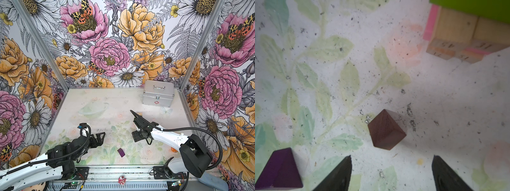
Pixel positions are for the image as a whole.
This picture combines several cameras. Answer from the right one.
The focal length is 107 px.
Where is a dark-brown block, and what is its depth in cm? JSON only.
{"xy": [385, 130], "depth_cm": 11.2}
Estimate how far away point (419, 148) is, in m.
0.129
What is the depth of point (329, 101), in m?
0.134
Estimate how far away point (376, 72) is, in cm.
12.4
